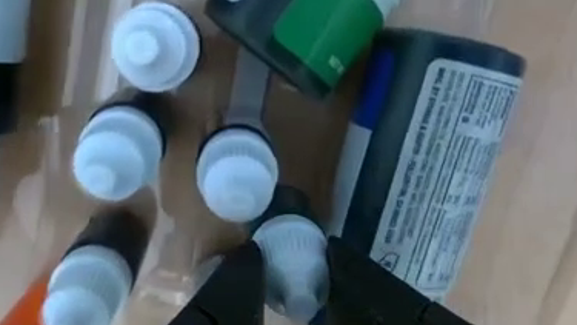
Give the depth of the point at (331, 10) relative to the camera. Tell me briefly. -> 4.0 inches, roughly.
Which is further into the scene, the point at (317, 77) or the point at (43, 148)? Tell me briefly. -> The point at (43, 148) is farther.
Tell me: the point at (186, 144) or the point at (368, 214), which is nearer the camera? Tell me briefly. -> The point at (368, 214), it seems.
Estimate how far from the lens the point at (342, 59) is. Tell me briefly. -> Its depth is about 4.2 inches.
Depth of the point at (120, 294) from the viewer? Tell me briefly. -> Depth: 4.2 inches.
